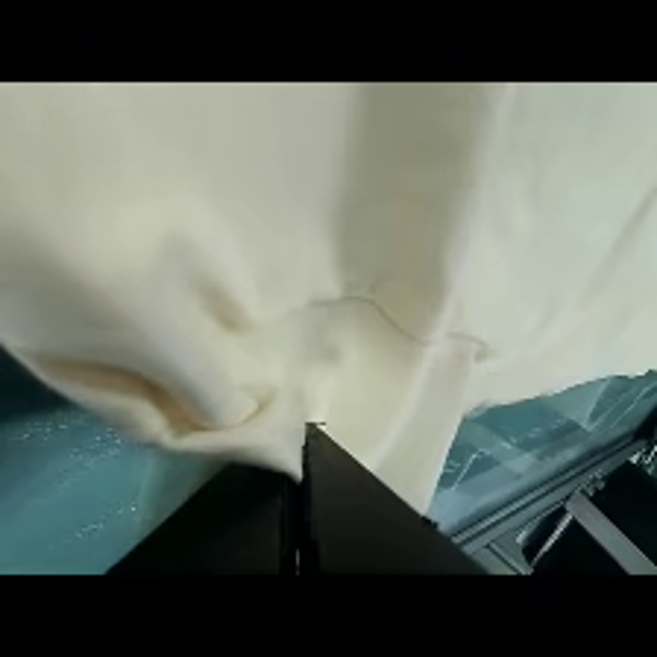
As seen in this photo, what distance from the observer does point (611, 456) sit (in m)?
0.59

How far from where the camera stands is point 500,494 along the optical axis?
1.418 feet

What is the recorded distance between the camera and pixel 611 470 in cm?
60.4

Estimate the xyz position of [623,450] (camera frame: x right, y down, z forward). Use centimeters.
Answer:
(27.6, 9.6, 61.3)

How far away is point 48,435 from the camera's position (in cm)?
14.1

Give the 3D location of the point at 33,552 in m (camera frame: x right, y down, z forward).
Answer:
(-0.062, 0.049, 0.160)

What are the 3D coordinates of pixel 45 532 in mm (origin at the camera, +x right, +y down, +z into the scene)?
(-59, 44, 159)

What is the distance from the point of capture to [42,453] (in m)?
0.14

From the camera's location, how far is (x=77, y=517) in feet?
0.54

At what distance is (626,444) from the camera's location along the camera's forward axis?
0.62 metres

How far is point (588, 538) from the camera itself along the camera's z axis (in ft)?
1.90

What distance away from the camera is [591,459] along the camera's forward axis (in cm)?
55.7
